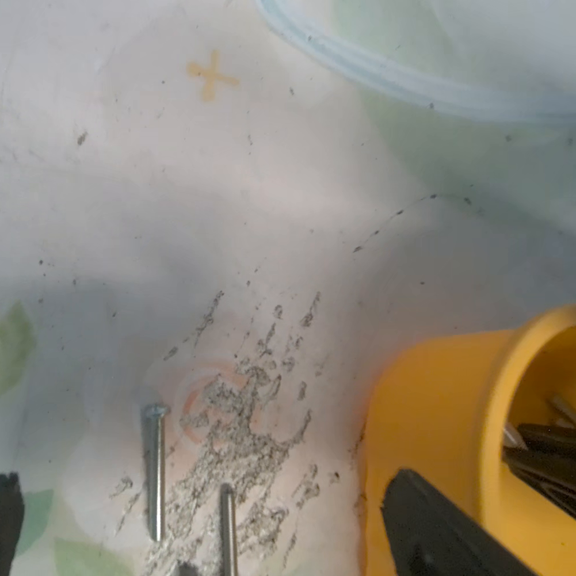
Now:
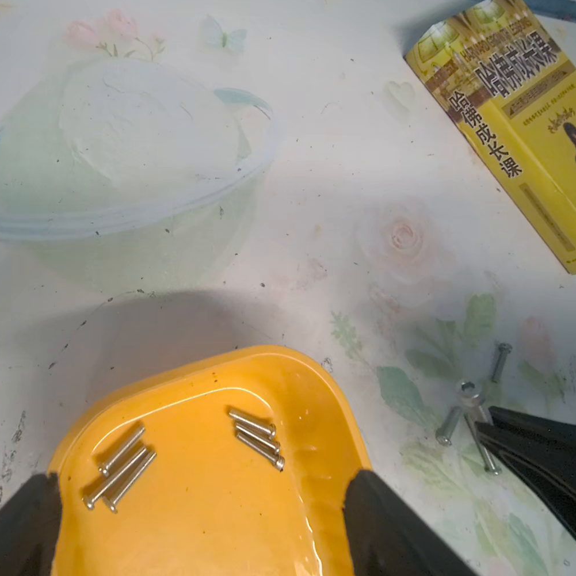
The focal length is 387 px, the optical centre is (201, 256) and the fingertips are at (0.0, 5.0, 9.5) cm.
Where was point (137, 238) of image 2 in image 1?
[474, 133]
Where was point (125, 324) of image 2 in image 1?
[445, 235]
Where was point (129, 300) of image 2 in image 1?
[454, 207]
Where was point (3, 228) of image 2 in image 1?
[330, 53]
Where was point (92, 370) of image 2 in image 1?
[401, 277]
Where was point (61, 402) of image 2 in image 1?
[361, 300]
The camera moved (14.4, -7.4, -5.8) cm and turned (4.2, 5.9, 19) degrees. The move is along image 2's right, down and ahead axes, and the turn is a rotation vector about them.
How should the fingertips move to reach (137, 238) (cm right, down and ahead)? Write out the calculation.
In image 1: (474, 133)
Lens distortion: small
Corrected for the turn = (474, 133) rotated by (-4.2, -5.9, -19) degrees = (368, 101)
Shift in x = 368 - 137 = 231 px
Pixels from centre = 368 - 201 = 167 px
Depth = (focal length * move right - pixels from centre * move ahead) / shift = (387 * 14.4 - 167 * (-5.8)) / 231 = (5572.8 - (-968.6)) / 231 = 6541.4 / 231 = 28.3 cm
Right of the camera = (x - centre x) * depth / focal length = (137 - 201) * 28.3 / 387 = -4.7 cm
Down from the camera = (y - centre y) * depth / focal length = (238 - 256) * 28.3 / 387 = -1.3 cm
Offset = (right, down, depth) - fingertips = (-4.7, -1.3, 28.3) - (0.0, 5.0, 9.5) = (-4.7, -6.3, 18.8) cm
Would closing now pinch that exact spot? no
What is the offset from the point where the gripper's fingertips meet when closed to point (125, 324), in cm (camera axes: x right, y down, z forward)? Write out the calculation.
In image 1: (445, 235)
Lens distortion: small
Corrected for the turn = (445, 235) rotated by (-4.2, -5.9, -19) degrees = (377, 196)
Shift in x = 377 - 125 = 252 px
Pixels from centre = 377 - 201 = 176 px
Depth = (focal length * move right - pixels from centre * move ahead) / shift = (387 * 14.4 - 176 * (-5.8)) / 252 = (5572.8 - (-1020.8)) / 252 = 6593.6 / 252 = 26.2 cm
Right of the camera: about -5.1 cm
Down from the camera: about 4.3 cm
Offset = (right, down, depth) - fingertips = (-5.1, 4.3, 26.2) - (0.0, 5.0, 9.5) = (-5.1, -0.7, 16.7) cm
Would closing now pinch that exact spot? no
